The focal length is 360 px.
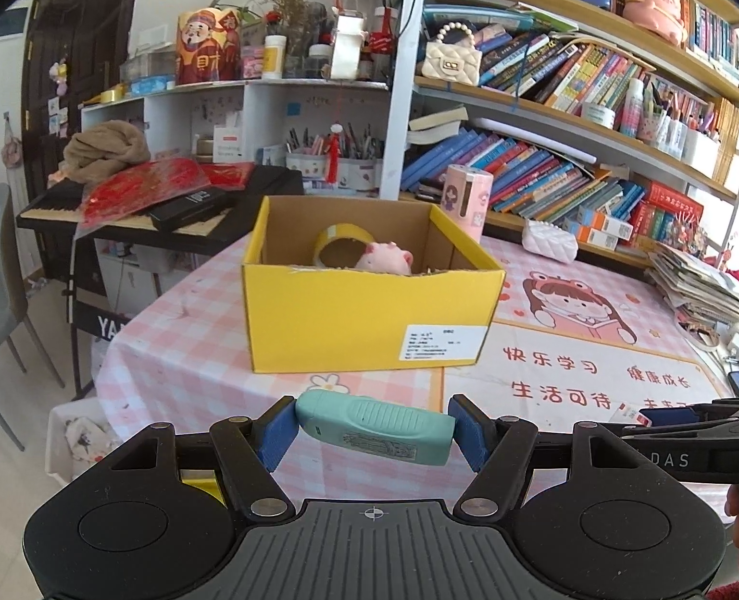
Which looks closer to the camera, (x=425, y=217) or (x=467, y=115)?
(x=425, y=217)

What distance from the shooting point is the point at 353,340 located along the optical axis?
328mm

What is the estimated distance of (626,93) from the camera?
1.927ft

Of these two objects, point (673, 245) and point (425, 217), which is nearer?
point (425, 217)

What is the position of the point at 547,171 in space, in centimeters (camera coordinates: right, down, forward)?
(42.5, -31.5, 75.0)

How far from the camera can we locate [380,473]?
1.059 feet

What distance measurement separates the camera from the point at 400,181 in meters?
0.776

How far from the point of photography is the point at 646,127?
0.577 metres

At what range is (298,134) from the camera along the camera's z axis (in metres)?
1.029

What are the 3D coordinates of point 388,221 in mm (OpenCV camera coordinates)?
(26, -110, 492)

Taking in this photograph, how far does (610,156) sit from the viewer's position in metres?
0.758

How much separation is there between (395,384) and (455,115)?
0.656m

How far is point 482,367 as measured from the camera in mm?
377

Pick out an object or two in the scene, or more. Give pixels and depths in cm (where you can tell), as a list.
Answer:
- pink plush pig (386, 259): 37.7 cm
- yellow box (369, 316): 31.7 cm
- tape roll (343, 244)

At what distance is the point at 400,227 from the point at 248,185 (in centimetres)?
42.5

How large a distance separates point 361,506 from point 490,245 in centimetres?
72.4

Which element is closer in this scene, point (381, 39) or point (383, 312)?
point (383, 312)

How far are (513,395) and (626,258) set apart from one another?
65.9cm
